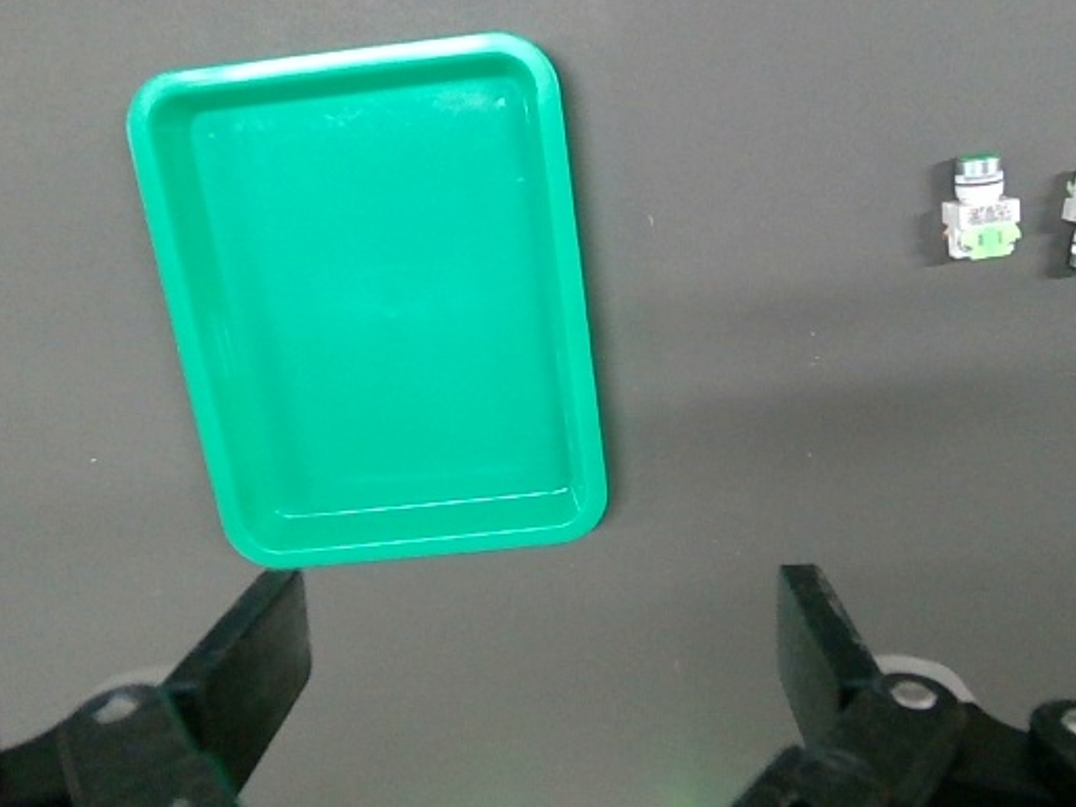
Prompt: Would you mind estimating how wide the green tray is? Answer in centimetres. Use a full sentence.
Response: The width across the green tray works out to 26.4 centimetres.

